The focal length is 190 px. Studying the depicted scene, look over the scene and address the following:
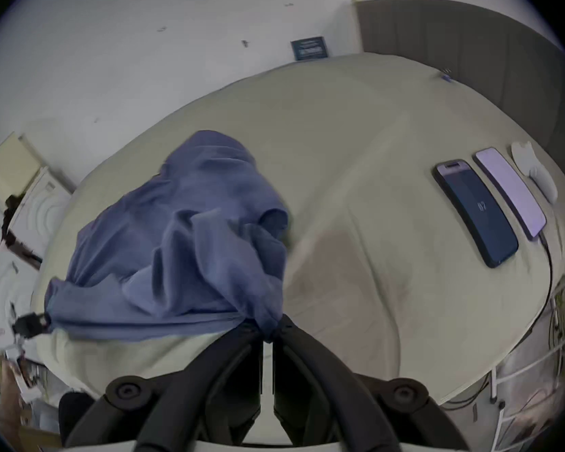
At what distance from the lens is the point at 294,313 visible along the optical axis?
16.0cm

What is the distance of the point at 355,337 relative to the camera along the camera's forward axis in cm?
13.6

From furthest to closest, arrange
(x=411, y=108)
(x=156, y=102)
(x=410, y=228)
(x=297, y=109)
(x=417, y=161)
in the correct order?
(x=156, y=102), (x=297, y=109), (x=411, y=108), (x=417, y=161), (x=410, y=228)

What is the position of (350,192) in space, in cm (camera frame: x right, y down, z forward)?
(8.0, -3.9, 21.7)

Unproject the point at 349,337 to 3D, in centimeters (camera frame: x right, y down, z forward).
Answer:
(5.7, 9.1, 13.7)

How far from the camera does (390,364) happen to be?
114 mm

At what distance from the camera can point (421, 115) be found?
260 millimetres

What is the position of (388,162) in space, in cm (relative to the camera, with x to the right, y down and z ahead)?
(14.2, -8.4, 22.7)

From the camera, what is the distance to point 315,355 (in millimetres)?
63

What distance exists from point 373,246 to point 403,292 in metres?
0.05

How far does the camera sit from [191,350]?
0.16m

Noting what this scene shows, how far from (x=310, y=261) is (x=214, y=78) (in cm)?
106.6

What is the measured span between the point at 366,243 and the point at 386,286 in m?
0.05

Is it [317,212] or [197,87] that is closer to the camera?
[317,212]

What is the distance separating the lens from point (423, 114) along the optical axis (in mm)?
259

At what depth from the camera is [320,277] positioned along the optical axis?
0.17 metres

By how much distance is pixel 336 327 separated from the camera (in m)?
0.14

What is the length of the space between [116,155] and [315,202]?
4.010 ft

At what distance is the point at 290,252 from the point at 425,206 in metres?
0.16

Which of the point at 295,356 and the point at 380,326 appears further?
the point at 380,326

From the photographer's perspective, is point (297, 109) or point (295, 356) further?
point (297, 109)

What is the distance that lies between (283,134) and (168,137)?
0.46 metres

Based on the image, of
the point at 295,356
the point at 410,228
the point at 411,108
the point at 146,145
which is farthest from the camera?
the point at 146,145
